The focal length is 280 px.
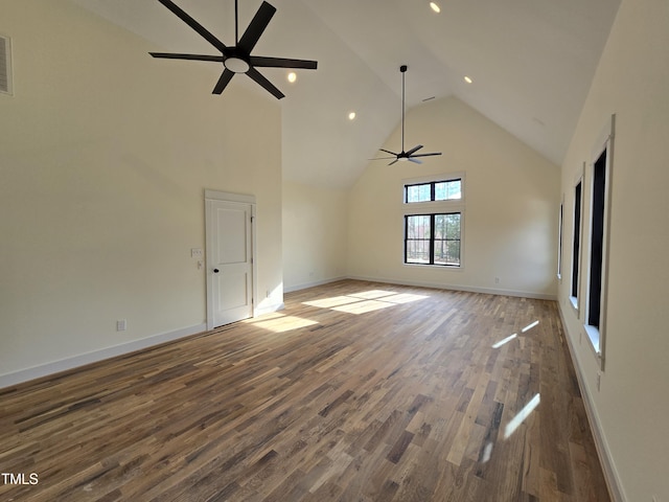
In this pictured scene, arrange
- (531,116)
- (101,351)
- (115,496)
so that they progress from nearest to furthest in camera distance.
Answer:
(115,496) < (101,351) < (531,116)

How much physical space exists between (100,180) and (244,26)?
2746 mm

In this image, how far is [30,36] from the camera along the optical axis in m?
2.81

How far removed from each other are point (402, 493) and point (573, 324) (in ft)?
10.7

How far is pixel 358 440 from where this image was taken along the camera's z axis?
2.03m

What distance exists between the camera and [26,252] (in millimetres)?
2822

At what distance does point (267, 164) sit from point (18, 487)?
4.69 metres

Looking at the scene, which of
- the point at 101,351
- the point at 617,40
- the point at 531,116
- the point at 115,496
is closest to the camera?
the point at 115,496

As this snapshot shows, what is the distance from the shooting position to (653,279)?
124 cm

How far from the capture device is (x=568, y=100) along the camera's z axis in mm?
3285

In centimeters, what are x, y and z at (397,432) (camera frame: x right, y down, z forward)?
(47, 135, 212)

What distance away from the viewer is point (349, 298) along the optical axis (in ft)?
22.1

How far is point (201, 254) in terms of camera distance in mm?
4301

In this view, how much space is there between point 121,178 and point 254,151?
214 centimetres

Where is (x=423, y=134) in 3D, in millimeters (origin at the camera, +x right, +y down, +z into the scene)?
(2447, -3191, 7785)

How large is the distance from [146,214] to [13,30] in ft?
6.57

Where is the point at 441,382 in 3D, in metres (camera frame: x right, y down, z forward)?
(1.07, 1.32, 2.85)

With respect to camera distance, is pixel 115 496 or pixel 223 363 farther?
pixel 223 363

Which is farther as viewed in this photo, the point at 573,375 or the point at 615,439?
the point at 573,375

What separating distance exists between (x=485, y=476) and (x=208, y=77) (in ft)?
17.8

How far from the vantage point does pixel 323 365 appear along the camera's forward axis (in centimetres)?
323

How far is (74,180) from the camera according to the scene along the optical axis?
3090 millimetres

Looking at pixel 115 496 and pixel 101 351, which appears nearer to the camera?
pixel 115 496
